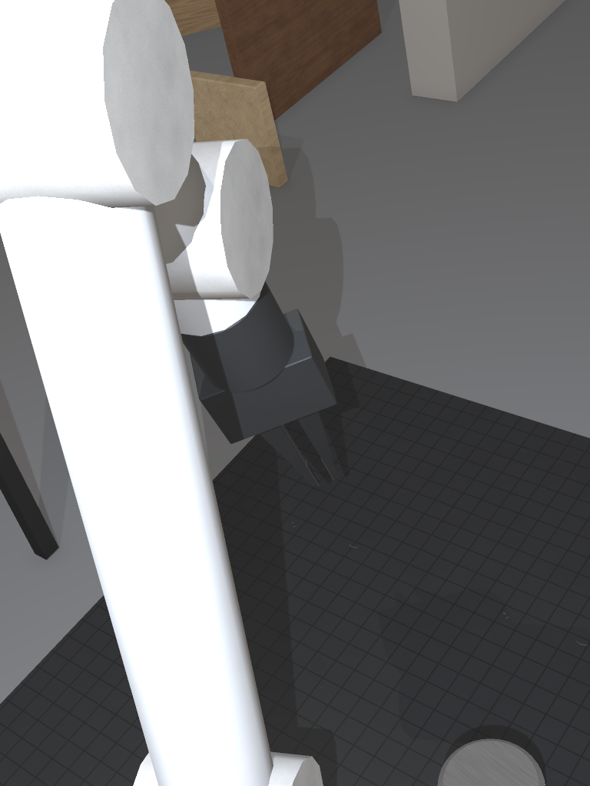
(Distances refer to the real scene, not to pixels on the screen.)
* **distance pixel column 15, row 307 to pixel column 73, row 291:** 2.37 meters
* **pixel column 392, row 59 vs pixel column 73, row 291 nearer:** Pixel column 73, row 291
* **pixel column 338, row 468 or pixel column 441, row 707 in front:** Pixel column 441, row 707
